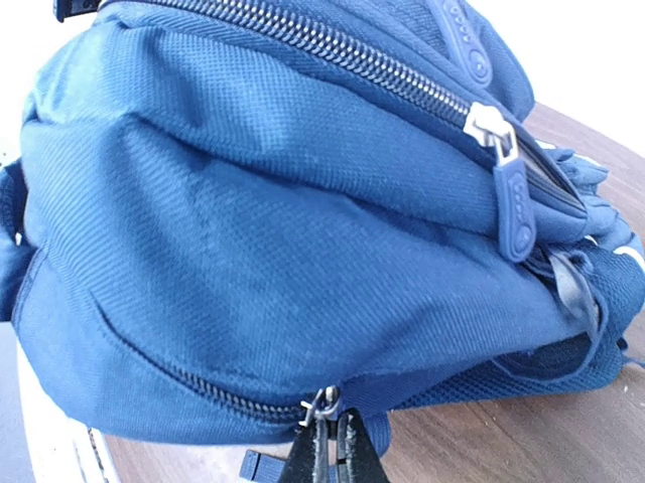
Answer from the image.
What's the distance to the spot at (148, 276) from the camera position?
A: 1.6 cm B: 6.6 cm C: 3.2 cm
B
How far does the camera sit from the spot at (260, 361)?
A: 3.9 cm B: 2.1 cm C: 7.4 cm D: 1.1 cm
C
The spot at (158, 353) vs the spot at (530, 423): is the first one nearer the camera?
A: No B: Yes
B
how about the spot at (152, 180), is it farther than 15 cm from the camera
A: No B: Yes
A
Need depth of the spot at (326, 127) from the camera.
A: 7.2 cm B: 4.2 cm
A
